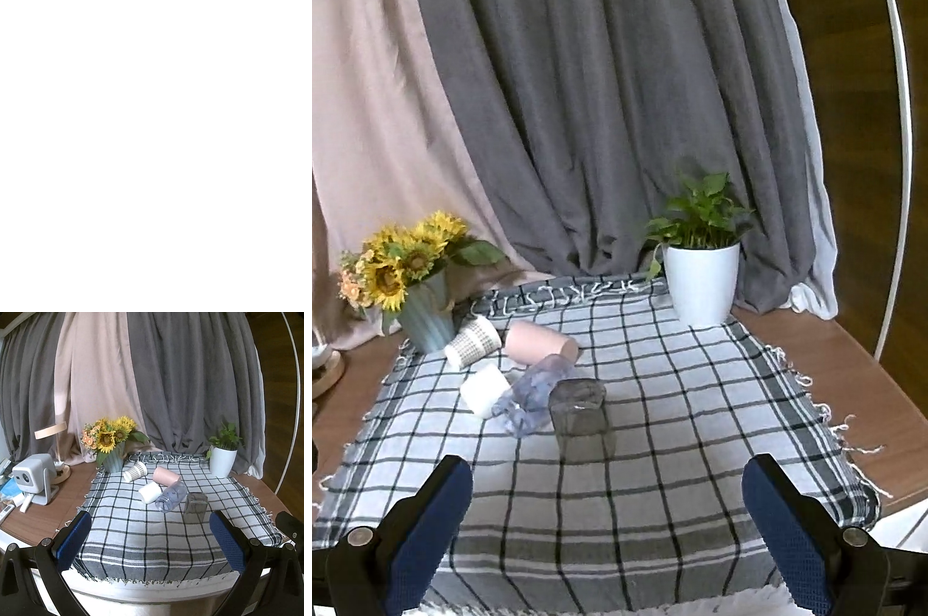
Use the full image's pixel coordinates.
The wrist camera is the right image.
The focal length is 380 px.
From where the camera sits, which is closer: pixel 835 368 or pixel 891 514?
pixel 891 514

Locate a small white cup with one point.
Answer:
(484, 395)

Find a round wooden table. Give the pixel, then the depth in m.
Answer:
(844, 375), 0.521 m

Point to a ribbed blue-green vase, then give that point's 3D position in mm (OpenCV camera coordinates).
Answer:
[418, 290], at (-379, -42, 638)

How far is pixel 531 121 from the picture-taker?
0.653 metres

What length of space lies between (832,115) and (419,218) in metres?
0.864

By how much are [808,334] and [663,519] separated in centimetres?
45.6

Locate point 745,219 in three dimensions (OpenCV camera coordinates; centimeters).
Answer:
(24.8, -17.9, 69.8)

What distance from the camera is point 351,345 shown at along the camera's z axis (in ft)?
2.647

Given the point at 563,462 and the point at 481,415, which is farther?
the point at 481,415

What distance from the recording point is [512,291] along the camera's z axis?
835 mm

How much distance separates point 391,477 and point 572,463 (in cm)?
26.5

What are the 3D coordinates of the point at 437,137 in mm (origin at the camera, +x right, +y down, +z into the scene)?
(-381, -376, 674)

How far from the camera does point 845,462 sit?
0.365 meters

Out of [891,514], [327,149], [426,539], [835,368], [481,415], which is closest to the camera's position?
[426,539]

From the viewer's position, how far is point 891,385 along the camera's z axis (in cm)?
47.8

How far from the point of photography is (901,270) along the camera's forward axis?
0.455 meters

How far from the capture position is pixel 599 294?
32.65 inches

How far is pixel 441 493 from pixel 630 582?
331mm

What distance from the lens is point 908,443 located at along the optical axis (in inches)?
14.61

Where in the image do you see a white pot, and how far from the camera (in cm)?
(698, 284), 64.2 cm

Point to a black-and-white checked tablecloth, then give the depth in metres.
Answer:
(662, 424), 0.474 metres

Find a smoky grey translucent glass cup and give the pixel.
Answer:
(582, 429)
